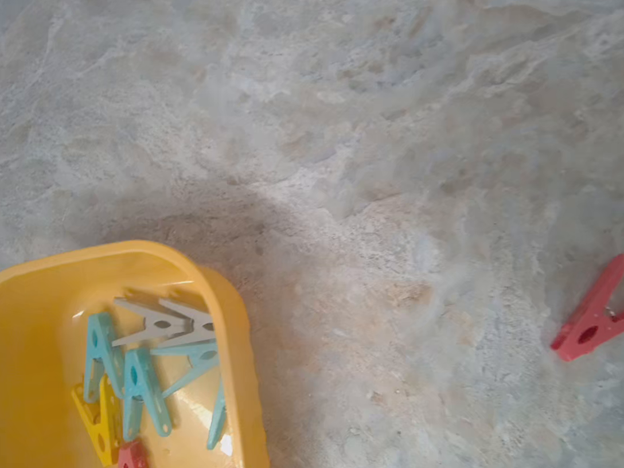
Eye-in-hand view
The spot at pixel <414, 97> lies at roughly 233 mm from the camera.
The range from the camera to the spot at pixel <509, 35> is 225 mm.
The spot at pixel <518, 361> is at a depth of 209 mm.
Along the camera's viewing axis, the spot at pixel <288, 48> is 256 mm out.
The spot at pixel <162, 82> and the spot at pixel <179, 344> differ in depth, and the closer of them is the spot at pixel <179, 344>.
The actual distance between the spot at pixel <509, 35> and the spot at pixel <162, 82> is close to 218 mm.
Measured point to point, the spot at pixel <494, 389> and the spot at pixel <414, 97> are 161 mm apart.
Measured from the camera, the spot at pixel <494, 389> is 210 mm away.
